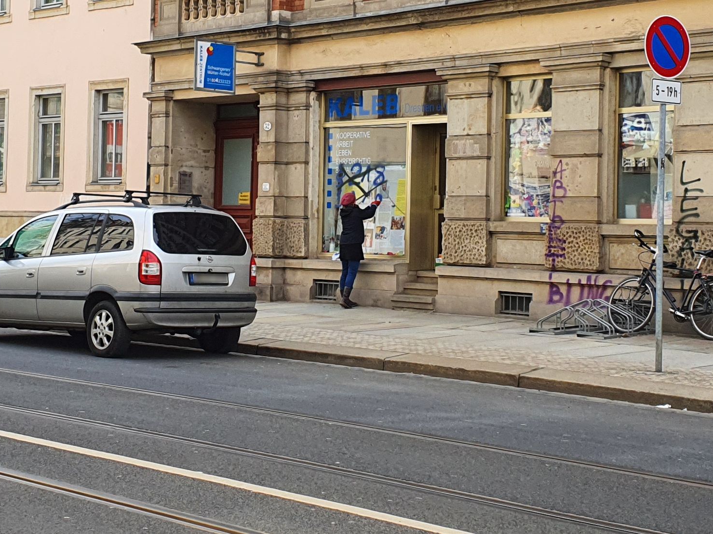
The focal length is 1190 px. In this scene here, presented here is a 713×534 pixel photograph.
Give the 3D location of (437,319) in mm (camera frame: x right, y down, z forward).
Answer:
(1150, 750, 17028)

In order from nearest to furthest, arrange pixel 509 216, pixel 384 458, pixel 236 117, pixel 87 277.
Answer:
pixel 384 458 → pixel 87 277 → pixel 509 216 → pixel 236 117

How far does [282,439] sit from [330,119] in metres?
12.4

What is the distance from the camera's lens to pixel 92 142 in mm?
23776

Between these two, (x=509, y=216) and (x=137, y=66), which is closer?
(x=509, y=216)

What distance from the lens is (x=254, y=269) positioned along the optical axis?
13583mm

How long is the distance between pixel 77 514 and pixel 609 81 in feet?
39.8

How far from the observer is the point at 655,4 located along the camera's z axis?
15.7 meters

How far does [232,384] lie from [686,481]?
4.87m

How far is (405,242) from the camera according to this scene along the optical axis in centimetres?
1888

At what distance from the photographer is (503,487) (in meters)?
6.65

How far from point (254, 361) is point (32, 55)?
47.5ft

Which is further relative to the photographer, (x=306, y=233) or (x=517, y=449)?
(x=306, y=233)

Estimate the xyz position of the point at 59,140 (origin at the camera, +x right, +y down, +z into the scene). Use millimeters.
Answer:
(-6205, -2635, 24798)

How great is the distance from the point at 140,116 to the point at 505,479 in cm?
1716

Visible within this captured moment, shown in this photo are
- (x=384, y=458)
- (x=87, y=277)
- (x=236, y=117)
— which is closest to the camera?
(x=384, y=458)

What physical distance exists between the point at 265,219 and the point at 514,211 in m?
4.61

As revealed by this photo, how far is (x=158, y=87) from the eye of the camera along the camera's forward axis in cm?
2168

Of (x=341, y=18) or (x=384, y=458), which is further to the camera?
(x=341, y=18)

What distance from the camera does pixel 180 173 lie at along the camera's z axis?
2177 centimetres

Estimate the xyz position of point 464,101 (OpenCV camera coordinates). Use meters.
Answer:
(1.60, -2.45, 17.64)

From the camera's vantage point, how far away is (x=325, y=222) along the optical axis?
65.8ft

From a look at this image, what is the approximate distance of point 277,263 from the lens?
65.5ft
